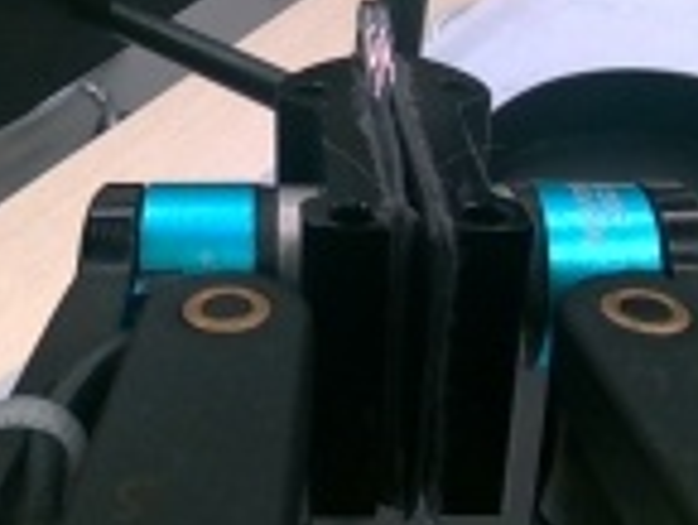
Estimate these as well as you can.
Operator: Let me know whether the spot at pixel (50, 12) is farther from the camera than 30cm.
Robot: No
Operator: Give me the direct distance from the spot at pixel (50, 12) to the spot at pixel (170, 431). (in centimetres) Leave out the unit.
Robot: 8.9
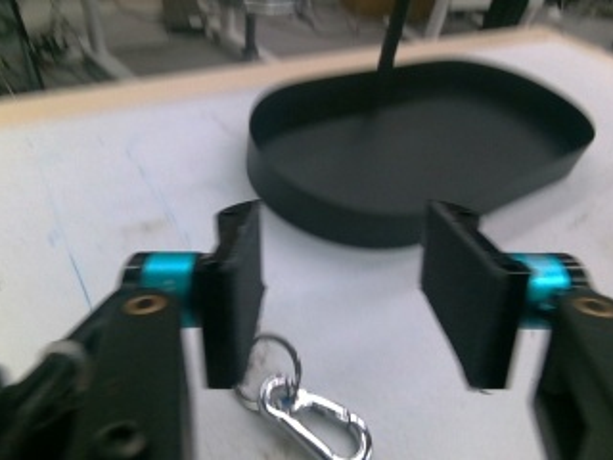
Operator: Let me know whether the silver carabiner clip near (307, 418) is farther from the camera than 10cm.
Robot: Yes
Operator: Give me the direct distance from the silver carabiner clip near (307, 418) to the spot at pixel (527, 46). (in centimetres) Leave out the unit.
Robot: 57.2
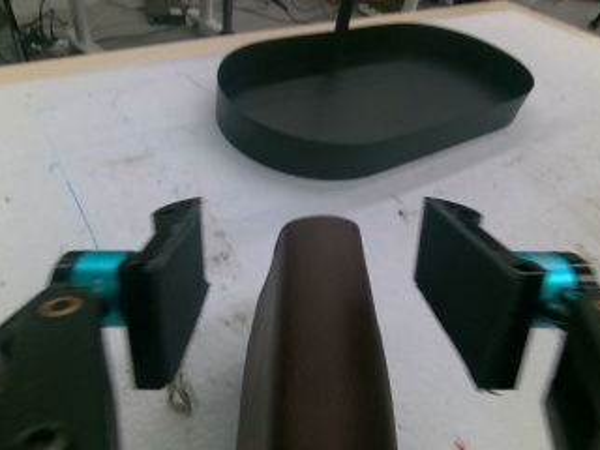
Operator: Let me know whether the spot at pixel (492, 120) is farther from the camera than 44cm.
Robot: No
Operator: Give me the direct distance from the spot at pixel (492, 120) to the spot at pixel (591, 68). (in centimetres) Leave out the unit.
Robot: 26.4
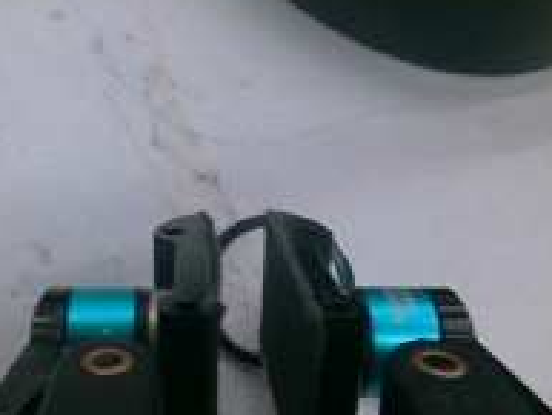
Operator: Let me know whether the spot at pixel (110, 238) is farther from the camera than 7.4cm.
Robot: Yes
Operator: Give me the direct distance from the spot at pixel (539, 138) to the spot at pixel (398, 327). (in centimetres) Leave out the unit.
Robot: 12.7
